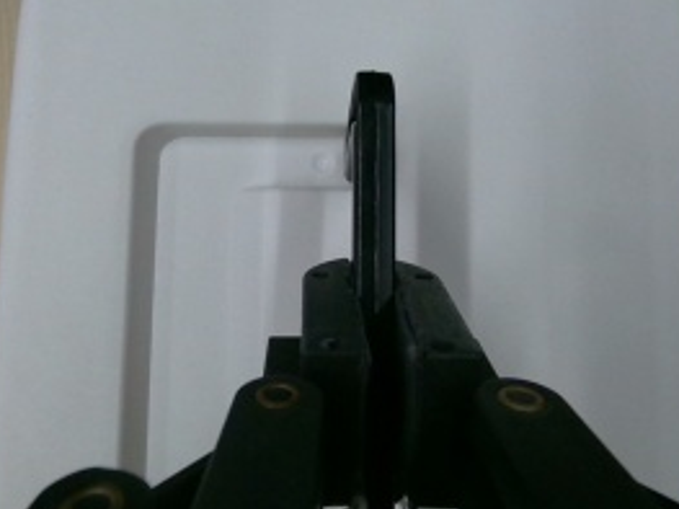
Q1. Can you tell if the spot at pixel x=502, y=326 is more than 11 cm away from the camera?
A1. Yep

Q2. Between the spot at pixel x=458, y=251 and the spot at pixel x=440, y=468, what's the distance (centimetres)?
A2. Approximately 10.3 cm

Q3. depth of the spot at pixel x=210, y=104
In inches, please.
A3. Approximately 7.1 in

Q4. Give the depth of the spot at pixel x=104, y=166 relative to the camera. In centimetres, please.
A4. Approximately 17.8 cm

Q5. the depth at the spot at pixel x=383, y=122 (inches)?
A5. Approximately 3.9 in

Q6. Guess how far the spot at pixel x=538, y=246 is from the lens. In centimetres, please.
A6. Approximately 17.3 cm

